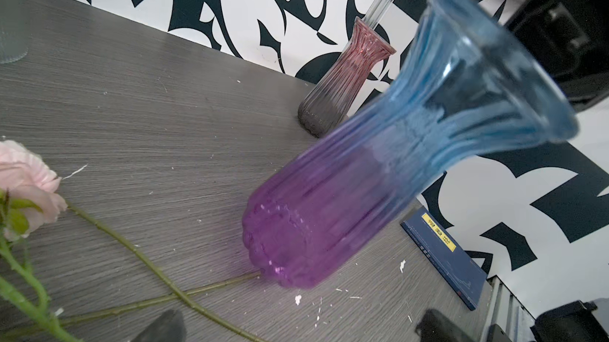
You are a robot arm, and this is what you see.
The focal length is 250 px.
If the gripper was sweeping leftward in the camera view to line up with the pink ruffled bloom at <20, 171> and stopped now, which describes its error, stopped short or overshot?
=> Stopped short.
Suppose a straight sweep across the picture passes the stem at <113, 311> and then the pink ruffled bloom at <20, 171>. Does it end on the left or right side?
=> Left.
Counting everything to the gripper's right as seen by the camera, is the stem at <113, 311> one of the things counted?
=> No.
